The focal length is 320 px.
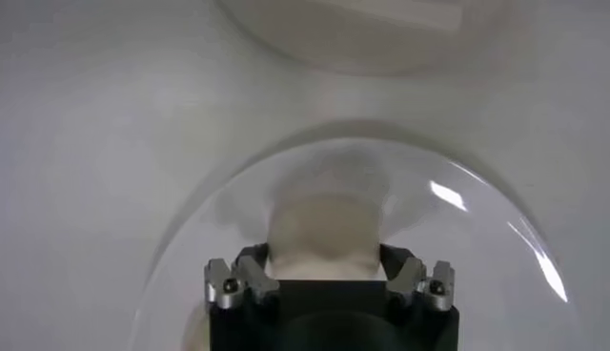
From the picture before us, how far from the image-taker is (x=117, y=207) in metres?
0.240

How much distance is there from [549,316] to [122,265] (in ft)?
1.064

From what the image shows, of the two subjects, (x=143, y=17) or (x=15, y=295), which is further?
(x=143, y=17)

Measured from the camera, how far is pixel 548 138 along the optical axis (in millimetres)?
270

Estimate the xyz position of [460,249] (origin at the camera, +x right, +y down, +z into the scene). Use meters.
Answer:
(0.118, 0.055, 0.245)

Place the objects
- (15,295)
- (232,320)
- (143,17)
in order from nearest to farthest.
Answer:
1. (232,320)
2. (15,295)
3. (143,17)

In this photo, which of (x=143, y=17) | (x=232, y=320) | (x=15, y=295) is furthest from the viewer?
(x=143, y=17)

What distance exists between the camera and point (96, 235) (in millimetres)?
236

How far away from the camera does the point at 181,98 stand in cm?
25.6

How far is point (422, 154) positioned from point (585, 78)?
0.599ft

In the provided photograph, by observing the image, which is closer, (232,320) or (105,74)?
(232,320)

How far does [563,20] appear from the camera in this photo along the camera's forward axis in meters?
0.289

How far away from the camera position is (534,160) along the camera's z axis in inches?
10.48

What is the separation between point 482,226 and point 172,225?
239 millimetres

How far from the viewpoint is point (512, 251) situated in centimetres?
24.2

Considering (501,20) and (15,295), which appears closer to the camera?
(15,295)

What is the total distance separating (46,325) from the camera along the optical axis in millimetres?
225

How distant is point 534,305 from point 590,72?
0.699ft

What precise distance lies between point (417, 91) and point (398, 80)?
0.061 feet

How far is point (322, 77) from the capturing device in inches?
10.48

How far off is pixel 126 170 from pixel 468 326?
11.38 inches

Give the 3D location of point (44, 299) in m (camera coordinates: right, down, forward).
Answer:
(-0.192, 0.087, 0.227)

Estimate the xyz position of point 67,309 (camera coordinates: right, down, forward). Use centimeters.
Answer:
(-17.5, 9.4, 22.7)
